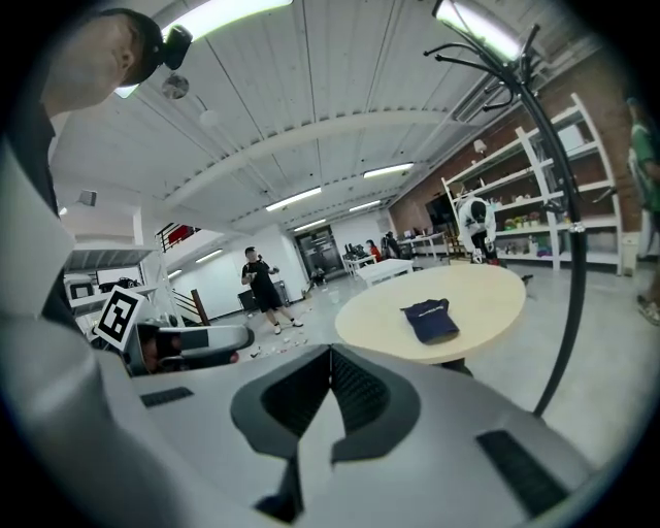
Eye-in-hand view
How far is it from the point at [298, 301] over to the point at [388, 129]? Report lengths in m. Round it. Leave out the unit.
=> 4.9
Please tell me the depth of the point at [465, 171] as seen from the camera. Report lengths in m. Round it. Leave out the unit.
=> 2.1
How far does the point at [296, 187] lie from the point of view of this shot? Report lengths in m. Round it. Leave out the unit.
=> 3.4
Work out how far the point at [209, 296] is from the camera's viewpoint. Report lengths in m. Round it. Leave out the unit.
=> 4.4
